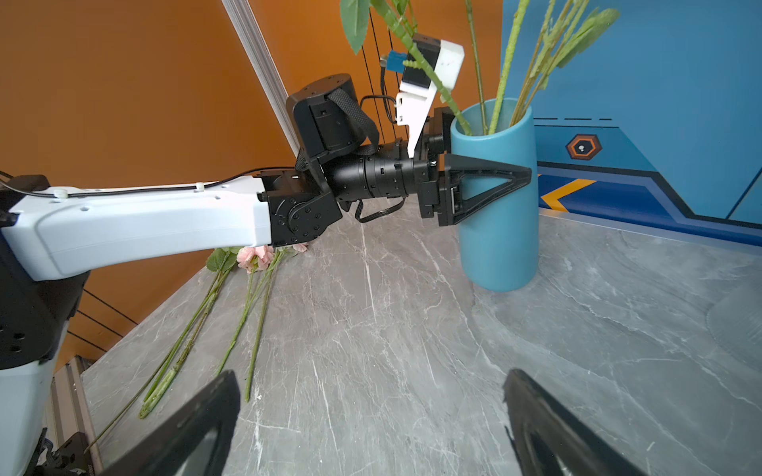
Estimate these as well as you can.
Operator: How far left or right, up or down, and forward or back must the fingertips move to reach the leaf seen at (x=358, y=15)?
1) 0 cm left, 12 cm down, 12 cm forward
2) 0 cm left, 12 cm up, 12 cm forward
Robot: 2
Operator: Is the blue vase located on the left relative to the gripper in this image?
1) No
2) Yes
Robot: 1
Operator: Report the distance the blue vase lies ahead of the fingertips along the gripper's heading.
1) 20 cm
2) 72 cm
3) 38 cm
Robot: 1
